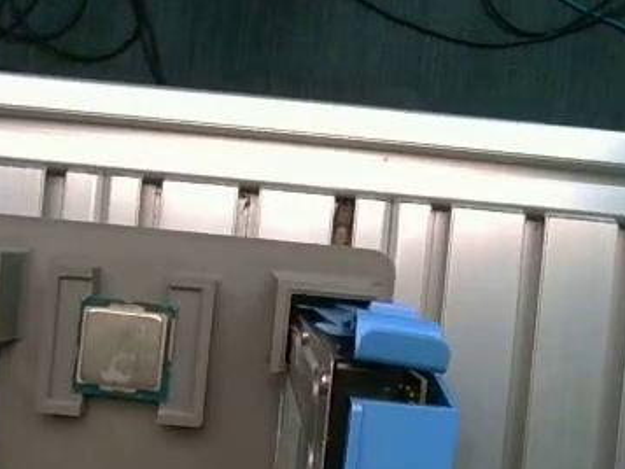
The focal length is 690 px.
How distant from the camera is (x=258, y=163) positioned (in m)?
0.29

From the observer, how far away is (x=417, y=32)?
1.16m

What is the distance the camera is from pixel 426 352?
0.415 ft

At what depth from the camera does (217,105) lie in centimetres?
28.9

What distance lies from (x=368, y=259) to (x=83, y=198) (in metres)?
0.12

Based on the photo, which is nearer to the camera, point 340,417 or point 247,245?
point 340,417

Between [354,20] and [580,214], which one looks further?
[354,20]

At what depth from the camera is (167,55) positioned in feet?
3.73

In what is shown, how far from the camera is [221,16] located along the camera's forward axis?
1.14 m

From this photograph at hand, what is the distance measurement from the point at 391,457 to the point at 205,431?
0.533 ft

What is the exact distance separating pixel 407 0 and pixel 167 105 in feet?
3.14

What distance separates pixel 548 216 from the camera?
0.29 m

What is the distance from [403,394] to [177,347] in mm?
153

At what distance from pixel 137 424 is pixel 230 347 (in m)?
0.05

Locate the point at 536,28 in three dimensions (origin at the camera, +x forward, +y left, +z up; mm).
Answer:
(1170, -369, 338)

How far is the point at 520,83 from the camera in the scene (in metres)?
1.16

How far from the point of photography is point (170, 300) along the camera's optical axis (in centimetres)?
26.8

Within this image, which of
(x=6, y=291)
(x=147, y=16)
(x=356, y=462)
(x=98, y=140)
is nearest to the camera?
(x=356, y=462)

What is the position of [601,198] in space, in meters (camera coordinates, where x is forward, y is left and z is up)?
(0.296, -0.122, 0.015)

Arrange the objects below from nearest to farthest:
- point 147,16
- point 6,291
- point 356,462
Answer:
point 356,462, point 6,291, point 147,16

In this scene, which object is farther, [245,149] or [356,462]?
[245,149]

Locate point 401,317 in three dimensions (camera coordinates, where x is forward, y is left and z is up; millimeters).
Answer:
(133, -17, -16)

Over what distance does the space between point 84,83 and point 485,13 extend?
1004mm
